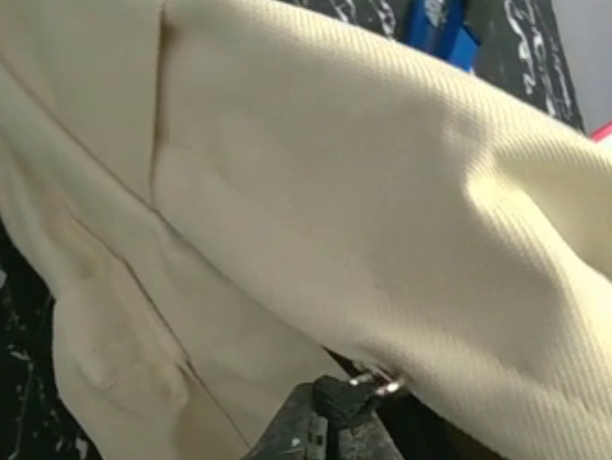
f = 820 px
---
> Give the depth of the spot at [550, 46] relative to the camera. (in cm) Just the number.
86.5
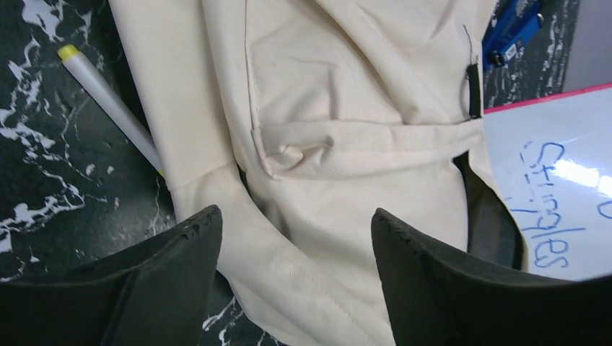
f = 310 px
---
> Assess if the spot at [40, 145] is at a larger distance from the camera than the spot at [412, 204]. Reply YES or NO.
NO
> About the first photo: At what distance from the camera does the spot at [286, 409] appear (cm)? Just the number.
12.5
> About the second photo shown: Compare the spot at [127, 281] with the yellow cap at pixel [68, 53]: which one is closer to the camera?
spot at [127, 281]
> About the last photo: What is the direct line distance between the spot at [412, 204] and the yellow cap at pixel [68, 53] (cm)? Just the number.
29.2
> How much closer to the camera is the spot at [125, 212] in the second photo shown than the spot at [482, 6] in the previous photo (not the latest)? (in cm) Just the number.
42.8
